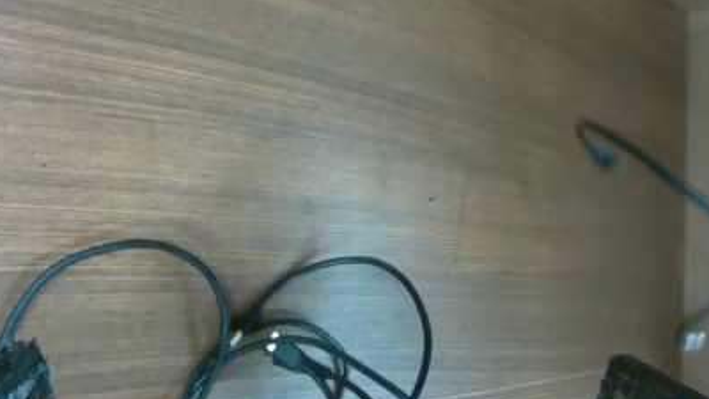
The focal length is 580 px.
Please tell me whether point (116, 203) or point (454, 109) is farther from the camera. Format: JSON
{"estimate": "point (454, 109)"}
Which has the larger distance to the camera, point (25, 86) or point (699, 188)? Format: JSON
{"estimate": "point (699, 188)"}
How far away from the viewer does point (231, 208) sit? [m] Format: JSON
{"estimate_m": 0.423}
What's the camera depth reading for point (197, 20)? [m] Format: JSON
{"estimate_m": 0.404}
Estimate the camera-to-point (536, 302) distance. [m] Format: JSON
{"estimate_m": 0.645}
